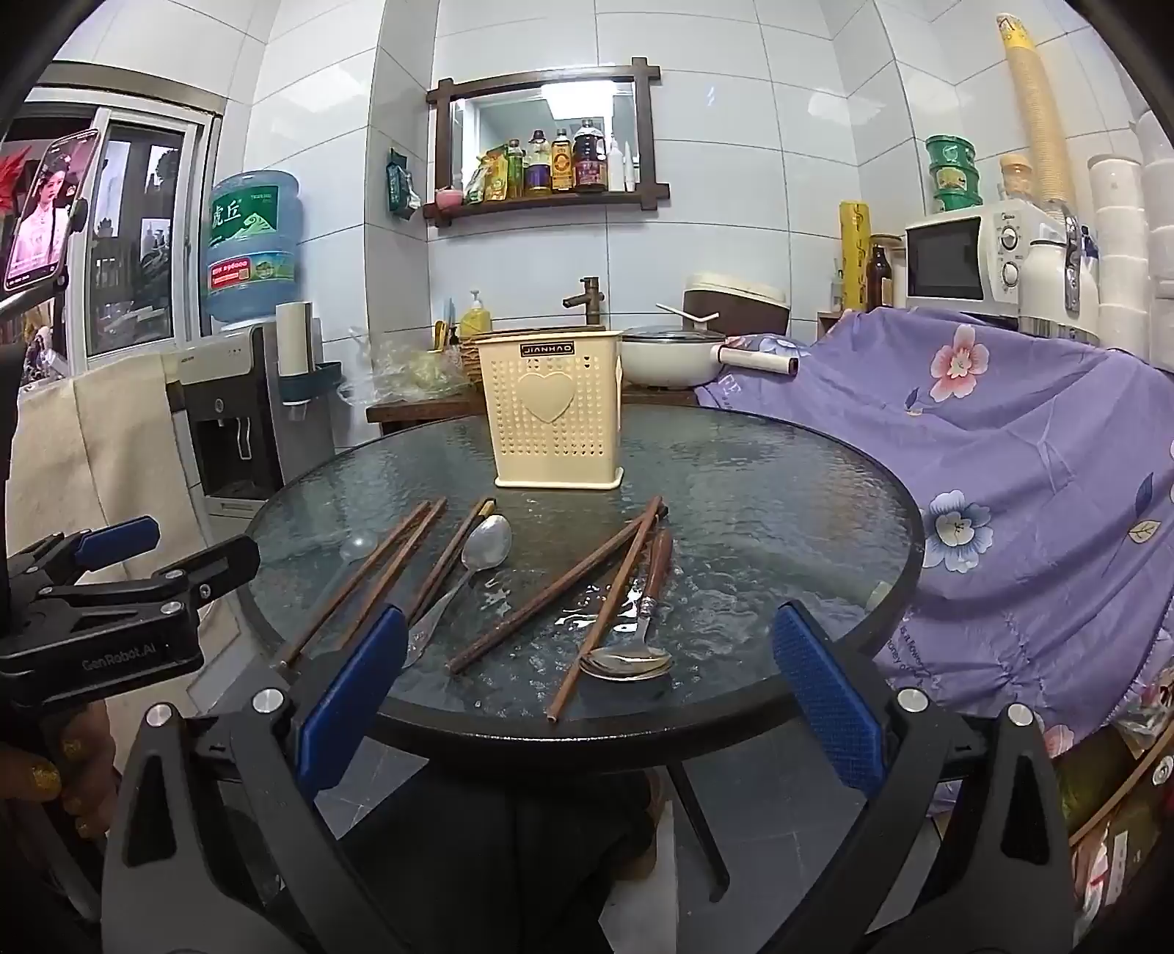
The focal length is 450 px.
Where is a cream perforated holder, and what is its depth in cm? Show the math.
Position in the image: (552, 382)
Endpoints: (548, 330), (550, 487)
Apparent size = √((550 − 548)² + (487 − 330)²) = 157 px
Actual size ≈ 16.2 cm
Depth = focal length × actual size ÷ apparent size = 450 × 16.2 ÷ 157 = 46.4 cm
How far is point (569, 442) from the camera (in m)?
0.452
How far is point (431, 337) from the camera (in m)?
1.411
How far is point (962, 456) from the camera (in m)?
0.523
